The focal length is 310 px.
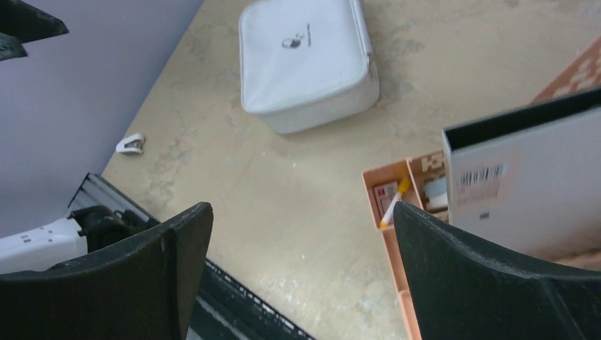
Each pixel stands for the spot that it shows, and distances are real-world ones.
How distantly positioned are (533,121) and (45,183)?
91.2 centimetres

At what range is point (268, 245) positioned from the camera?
54.3 centimetres

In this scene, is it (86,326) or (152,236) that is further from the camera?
(152,236)

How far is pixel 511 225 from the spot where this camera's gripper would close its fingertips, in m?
0.23

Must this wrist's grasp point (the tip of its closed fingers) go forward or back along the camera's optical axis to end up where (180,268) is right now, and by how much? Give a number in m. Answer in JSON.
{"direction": "back", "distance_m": 0.039}

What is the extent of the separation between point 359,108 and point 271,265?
1.028 feet

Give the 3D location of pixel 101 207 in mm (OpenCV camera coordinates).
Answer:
(-374, 60, 557)

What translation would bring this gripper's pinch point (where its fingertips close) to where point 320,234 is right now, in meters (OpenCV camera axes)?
(0.025, 0.084, 0.364)

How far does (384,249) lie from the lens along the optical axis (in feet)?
1.54

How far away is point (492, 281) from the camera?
0.07 m

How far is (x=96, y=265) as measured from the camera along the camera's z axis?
7.4cm

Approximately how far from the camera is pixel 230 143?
2.098 ft

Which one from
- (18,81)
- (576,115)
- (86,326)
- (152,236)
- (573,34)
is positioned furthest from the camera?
(18,81)

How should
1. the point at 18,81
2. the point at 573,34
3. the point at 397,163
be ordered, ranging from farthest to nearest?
1. the point at 18,81
2. the point at 573,34
3. the point at 397,163

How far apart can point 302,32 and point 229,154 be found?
0.28 meters

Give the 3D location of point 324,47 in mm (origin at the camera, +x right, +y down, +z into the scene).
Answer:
(30, -210, 504)

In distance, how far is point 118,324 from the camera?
0.244 ft

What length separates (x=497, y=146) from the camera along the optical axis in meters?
0.18

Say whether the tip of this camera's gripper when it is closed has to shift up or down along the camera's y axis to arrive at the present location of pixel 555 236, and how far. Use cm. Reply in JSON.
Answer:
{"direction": "down", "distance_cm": 4.6}

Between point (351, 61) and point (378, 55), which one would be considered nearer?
point (351, 61)

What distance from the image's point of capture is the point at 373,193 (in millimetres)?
466

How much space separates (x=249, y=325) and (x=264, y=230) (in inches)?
6.23

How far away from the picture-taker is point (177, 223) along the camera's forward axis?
11.2 centimetres

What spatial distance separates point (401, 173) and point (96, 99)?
0.72 meters

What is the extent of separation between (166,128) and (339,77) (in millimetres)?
460

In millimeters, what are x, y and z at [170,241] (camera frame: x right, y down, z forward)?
(-46, 22, 103)
